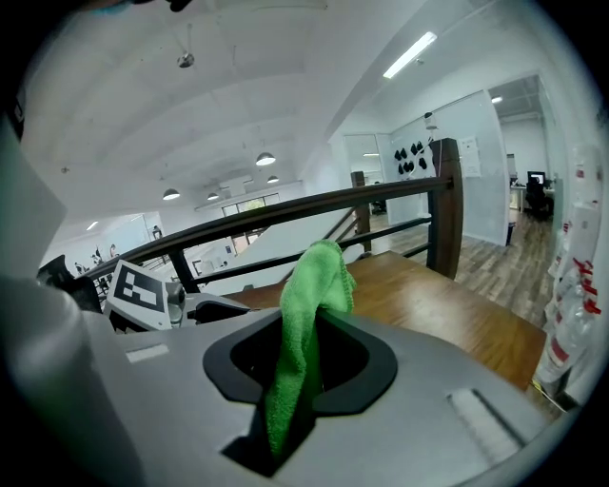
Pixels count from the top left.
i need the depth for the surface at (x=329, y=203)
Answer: Estimated at 56.0 cm.
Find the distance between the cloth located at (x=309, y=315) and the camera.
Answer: 8.7 cm or so.
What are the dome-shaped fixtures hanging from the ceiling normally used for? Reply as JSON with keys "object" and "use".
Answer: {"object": "ceiling lamps", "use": "lighting the room"}
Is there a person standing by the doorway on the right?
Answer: No, nobody is standing by that doorway.
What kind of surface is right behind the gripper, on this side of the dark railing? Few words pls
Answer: A brown wooden surface
